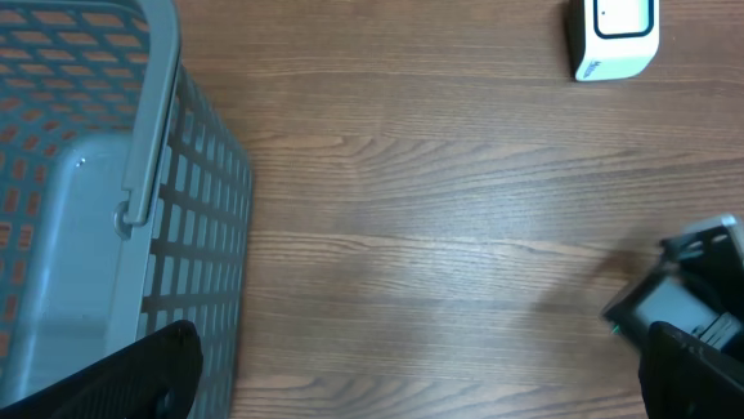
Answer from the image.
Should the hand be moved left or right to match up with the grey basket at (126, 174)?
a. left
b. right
a.
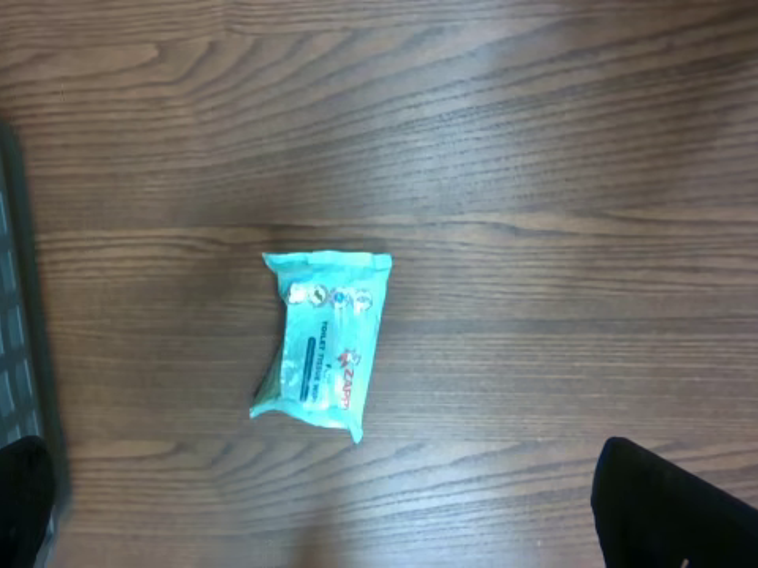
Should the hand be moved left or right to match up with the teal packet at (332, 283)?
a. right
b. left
a.
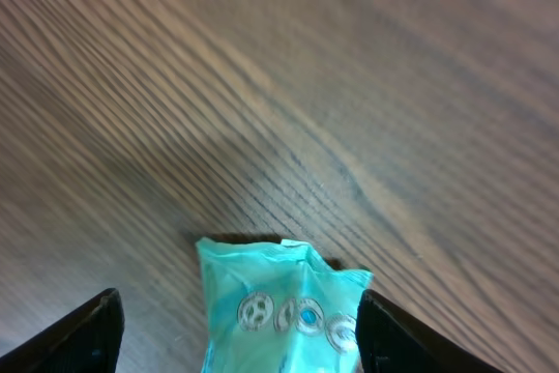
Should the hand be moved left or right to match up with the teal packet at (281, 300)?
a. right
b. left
a.
